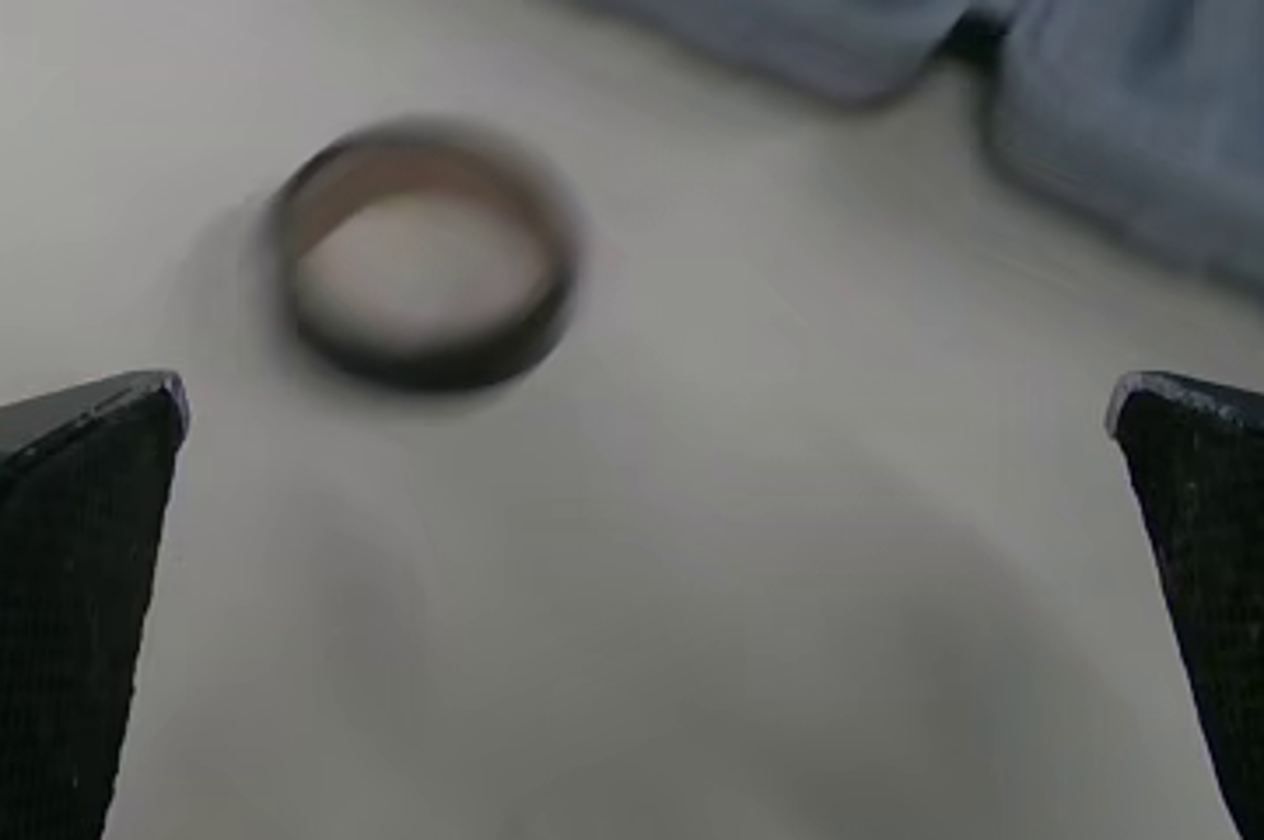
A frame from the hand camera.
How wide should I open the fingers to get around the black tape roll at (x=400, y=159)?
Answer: 42 mm
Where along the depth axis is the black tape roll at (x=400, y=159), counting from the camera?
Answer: 204 mm
